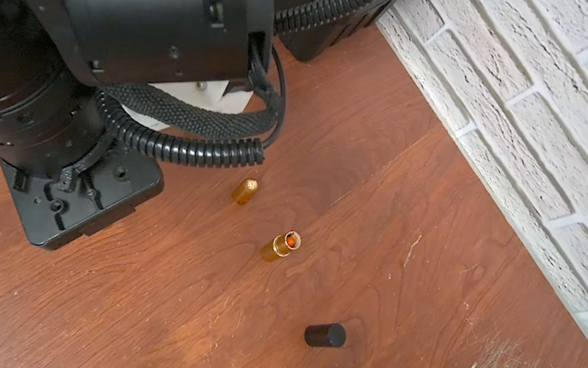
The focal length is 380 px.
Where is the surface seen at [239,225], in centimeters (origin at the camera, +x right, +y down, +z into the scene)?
(-5.9, 4.1, 39.2)

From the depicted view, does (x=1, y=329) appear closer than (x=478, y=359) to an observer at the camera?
Yes

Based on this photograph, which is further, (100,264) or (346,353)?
(346,353)

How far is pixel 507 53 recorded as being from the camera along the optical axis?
0.522 m

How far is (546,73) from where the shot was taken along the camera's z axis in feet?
1.639

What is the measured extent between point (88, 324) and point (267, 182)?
216 mm

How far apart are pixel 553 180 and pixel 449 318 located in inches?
9.45

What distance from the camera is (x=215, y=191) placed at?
15.43 inches

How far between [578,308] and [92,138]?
69.9 centimetres

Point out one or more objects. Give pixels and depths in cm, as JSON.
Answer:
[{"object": "short black cylinder", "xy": [324, 335], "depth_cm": 35.7}]

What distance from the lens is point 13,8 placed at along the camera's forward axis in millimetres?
105

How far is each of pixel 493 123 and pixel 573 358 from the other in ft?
1.046

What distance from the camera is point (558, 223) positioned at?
1.859 ft

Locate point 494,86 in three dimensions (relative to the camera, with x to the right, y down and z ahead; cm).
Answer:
(27.5, -12.6, 54.8)

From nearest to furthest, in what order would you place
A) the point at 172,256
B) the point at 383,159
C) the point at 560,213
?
the point at 172,256 < the point at 383,159 < the point at 560,213

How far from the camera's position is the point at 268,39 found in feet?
0.352

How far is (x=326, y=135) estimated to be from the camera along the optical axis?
481mm

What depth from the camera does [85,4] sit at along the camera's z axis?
0.090 m
